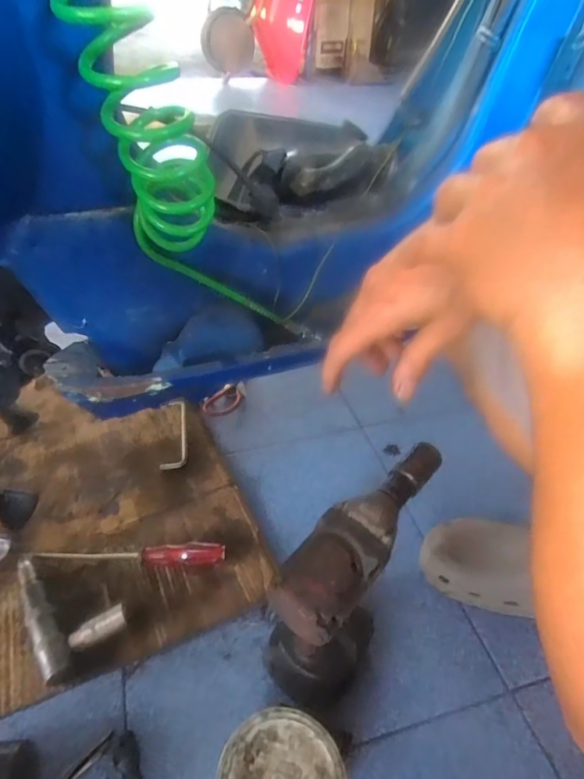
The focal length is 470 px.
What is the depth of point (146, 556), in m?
0.57
